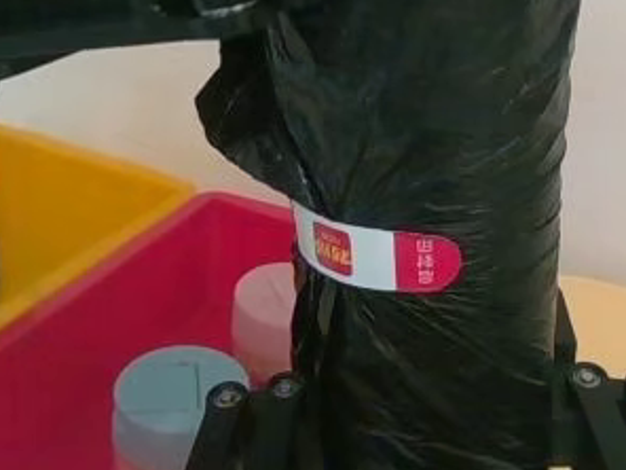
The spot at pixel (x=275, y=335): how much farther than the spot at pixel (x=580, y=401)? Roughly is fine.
0.23 meters
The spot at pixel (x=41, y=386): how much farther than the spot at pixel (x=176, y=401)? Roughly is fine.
0.07 meters
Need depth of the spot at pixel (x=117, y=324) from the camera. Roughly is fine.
0.44 meters
